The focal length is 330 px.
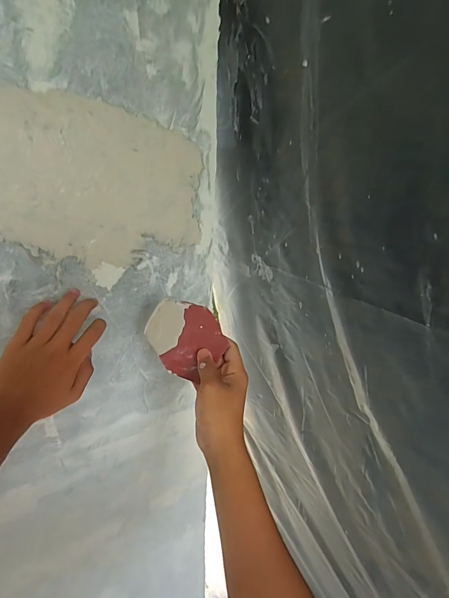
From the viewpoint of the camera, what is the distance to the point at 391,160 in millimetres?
341

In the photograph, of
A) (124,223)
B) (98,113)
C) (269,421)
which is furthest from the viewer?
(269,421)

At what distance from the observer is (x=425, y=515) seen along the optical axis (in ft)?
1.608

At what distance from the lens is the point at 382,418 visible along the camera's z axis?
48.5cm

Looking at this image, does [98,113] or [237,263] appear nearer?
[98,113]

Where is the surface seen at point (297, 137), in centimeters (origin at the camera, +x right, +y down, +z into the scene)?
(9.6, -21.1, 43.4)

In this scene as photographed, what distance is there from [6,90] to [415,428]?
61.2cm

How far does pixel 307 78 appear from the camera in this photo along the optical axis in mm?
391

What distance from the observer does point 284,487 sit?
2.900 ft

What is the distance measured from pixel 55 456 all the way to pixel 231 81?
59.1 centimetres

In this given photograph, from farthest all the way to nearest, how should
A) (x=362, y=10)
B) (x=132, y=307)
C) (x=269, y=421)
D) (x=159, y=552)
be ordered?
(x=269, y=421) → (x=159, y=552) → (x=132, y=307) → (x=362, y=10)

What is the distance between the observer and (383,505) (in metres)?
0.574

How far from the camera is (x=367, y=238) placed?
0.403 meters

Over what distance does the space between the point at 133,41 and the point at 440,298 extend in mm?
439

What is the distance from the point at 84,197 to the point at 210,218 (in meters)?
0.176

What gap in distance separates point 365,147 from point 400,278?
15.2cm

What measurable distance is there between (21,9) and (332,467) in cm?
81.1

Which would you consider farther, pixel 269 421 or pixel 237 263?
pixel 269 421

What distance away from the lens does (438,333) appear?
368 millimetres

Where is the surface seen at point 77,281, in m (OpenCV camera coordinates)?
(-0.184, -0.021, 0.412)

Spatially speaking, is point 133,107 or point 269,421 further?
point 269,421

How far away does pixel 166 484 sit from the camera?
0.607 metres

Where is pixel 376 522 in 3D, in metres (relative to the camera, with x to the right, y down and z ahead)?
(0.278, 0.408, 0.604)
